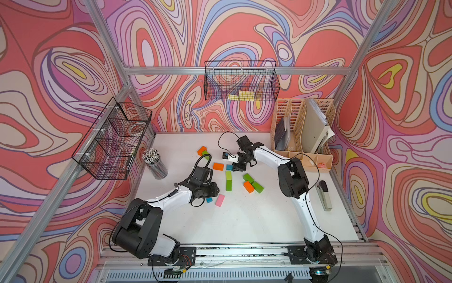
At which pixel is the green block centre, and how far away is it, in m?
(228, 183), 0.973 m
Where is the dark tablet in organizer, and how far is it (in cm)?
(282, 139), 105.5 cm
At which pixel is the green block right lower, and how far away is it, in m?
(258, 188), 0.954 m
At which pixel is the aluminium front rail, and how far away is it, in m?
(364, 255), 0.767 m
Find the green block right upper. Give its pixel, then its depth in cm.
(247, 177), 98.8 cm
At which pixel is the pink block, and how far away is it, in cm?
(220, 198), 92.1 cm
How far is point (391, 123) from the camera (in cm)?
70.6
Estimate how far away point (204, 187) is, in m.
0.78
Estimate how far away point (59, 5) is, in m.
0.57
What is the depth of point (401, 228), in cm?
66.3
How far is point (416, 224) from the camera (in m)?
0.62
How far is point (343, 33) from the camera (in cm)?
81.0
